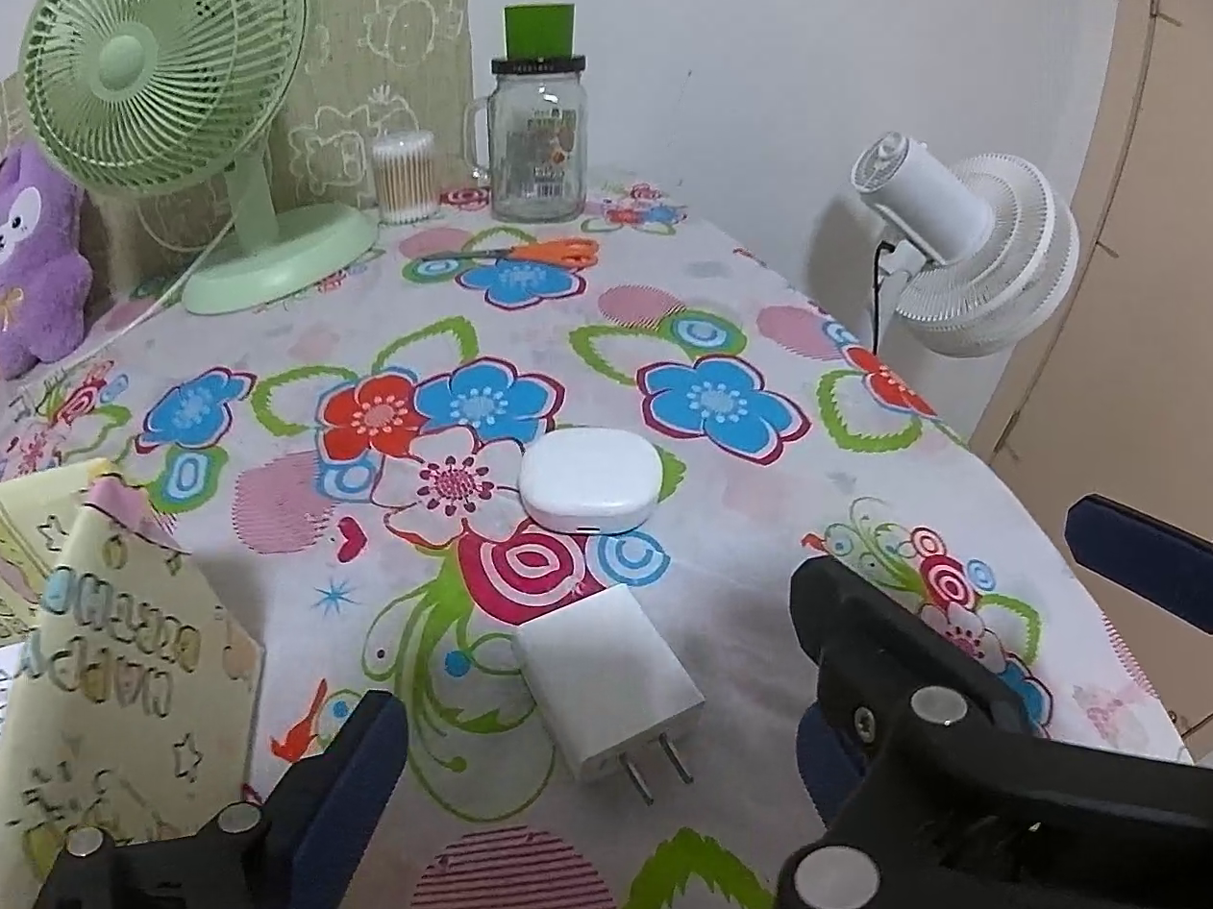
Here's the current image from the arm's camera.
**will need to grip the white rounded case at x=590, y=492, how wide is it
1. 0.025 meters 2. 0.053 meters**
2

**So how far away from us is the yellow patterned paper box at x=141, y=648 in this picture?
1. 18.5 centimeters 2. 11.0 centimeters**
2

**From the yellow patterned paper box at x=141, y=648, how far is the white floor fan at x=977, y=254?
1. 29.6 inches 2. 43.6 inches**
1

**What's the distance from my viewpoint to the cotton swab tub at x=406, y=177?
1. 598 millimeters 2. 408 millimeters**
2

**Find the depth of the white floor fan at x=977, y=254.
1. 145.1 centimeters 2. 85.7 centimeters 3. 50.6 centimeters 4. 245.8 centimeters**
3

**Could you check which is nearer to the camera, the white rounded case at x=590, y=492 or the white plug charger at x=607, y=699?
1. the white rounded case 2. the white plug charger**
2

